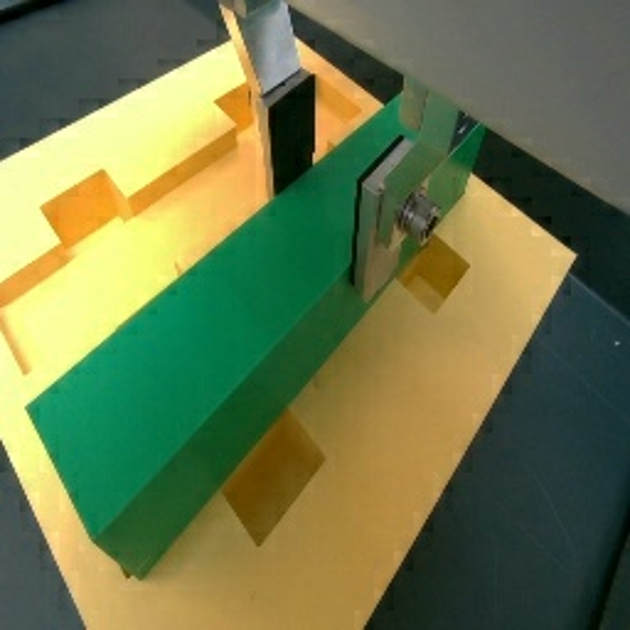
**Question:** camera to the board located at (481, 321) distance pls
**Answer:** The camera is 0.17 m from the board located at (481, 321).

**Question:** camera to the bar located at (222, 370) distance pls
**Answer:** The camera is 0.11 m from the bar located at (222, 370).

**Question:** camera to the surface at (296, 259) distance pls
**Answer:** The camera is 0.13 m from the surface at (296, 259).

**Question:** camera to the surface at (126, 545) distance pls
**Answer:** The camera is 0.10 m from the surface at (126, 545).

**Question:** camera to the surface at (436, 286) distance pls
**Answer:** The camera is 0.21 m from the surface at (436, 286).

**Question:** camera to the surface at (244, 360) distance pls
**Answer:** The camera is 0.11 m from the surface at (244, 360).

